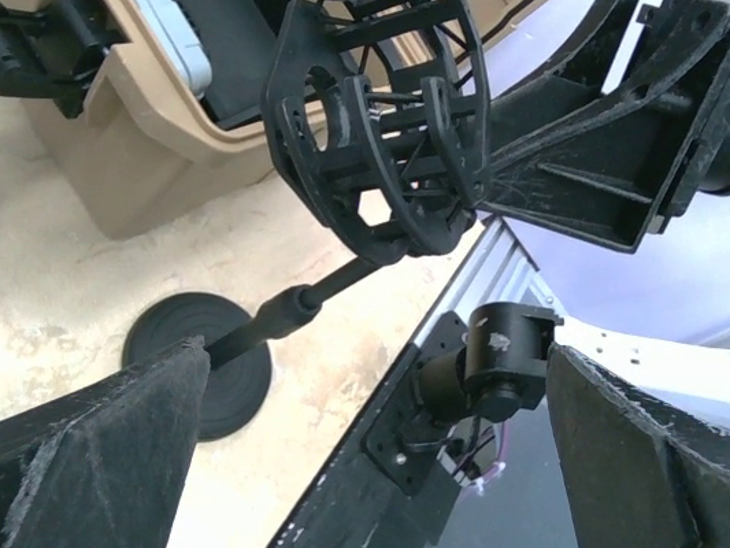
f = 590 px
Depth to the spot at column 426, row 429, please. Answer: approximately 54 centimeters
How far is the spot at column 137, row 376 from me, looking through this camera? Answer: approximately 12 centimeters
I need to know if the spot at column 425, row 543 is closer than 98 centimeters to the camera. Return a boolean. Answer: true
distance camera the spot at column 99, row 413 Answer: approximately 10 centimeters
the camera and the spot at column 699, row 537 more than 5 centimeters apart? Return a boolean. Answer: true
